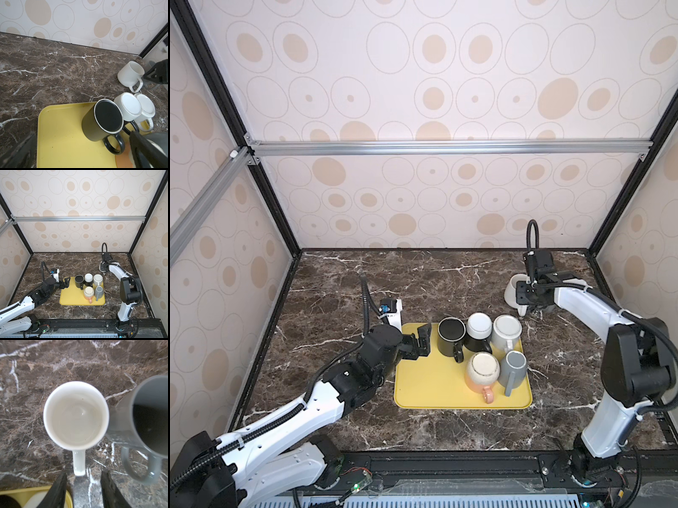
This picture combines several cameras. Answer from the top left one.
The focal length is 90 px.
**Question:** how far left or right do the fingers have to go to be in line with the upside-down black mug @ (108,116)
Answer in cm.
**Answer:** 6.1 cm to the right

**Question:** Project the fingertip-to-upside-down black mug @ (108,116) vector onto the approach axis: how long is it? Answer in cm.
**Answer:** 10.7 cm

